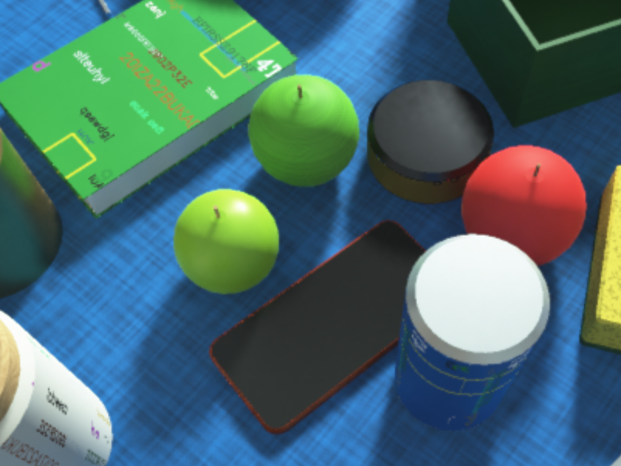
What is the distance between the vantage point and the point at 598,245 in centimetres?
44.4

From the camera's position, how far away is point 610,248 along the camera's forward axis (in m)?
0.419

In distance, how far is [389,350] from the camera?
1.415 ft

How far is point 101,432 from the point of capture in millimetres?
396

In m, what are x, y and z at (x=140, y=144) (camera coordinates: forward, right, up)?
(0.496, -0.114, 0.058)

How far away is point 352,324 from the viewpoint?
43.7 cm

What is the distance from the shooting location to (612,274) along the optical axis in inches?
16.16

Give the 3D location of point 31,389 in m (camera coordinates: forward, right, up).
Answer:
(0.315, -0.121, -0.069)

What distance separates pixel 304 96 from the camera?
1.488 ft

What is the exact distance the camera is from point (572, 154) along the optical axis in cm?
50.2
